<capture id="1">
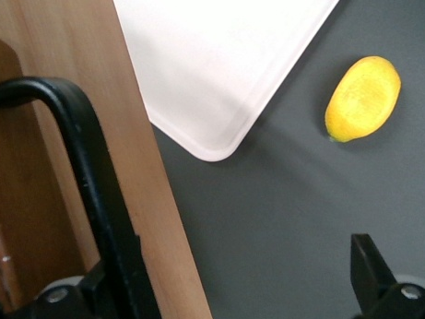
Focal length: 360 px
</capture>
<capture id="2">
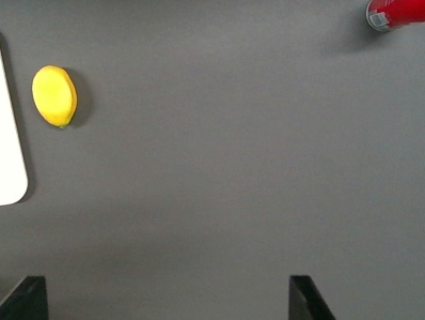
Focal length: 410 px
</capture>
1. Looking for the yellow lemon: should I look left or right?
Left.
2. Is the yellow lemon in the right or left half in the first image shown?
Right.
